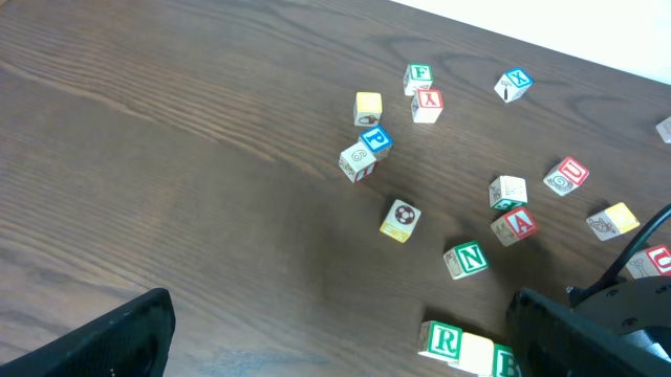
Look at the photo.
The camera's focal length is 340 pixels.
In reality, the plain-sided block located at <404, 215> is 3.0 cm wide.
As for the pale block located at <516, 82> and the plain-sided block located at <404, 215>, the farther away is the pale block.
